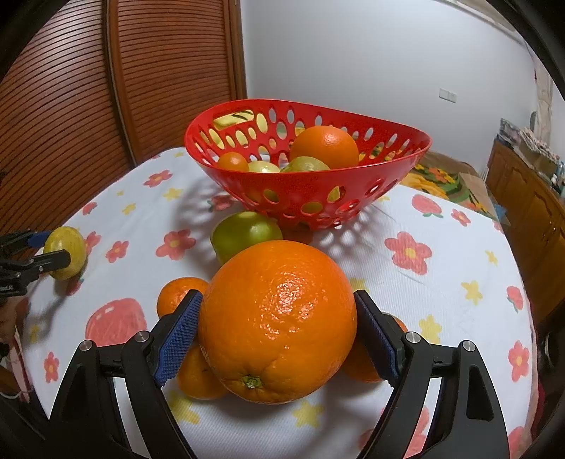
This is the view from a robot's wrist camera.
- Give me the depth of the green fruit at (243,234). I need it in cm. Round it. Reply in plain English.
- In camera coordinates, the green fruit at (243,234) has a depth of 15 centimeters.
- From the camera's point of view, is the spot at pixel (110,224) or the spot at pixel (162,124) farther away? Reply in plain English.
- Given the spot at pixel (162,124) and the spot at pixel (110,224), the farther one from the lens is the spot at pixel (162,124).
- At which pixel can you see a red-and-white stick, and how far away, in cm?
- I can't tell, because I don't see any red-and-white stick.
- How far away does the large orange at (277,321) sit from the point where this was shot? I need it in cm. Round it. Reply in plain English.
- The camera sees the large orange at (277,321) at a depth of 7 centimeters.
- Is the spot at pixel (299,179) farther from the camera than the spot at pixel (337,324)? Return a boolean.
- True
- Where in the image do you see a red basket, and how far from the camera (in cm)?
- (388,148), 22 centimeters
